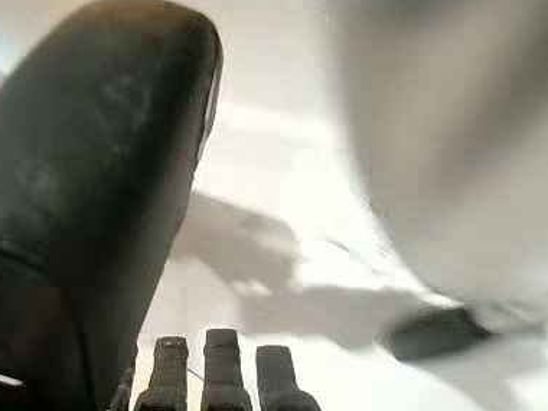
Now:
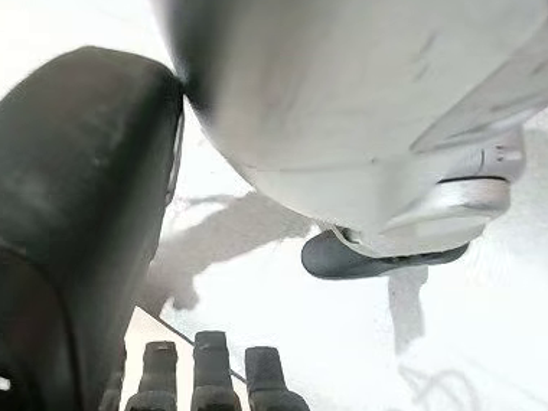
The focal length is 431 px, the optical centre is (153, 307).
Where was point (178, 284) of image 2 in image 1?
hidden
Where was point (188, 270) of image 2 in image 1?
hidden
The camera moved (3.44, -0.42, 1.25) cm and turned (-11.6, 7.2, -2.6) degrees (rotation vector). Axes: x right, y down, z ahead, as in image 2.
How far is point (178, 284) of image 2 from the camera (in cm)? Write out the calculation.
Same point in image 1: hidden, so can't triangulate
Depth by eye ≈ 72.3 cm
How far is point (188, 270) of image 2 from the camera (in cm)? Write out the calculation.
Same point in image 1: hidden, so can't triangulate
Depth by eye ≈ 71.3 cm
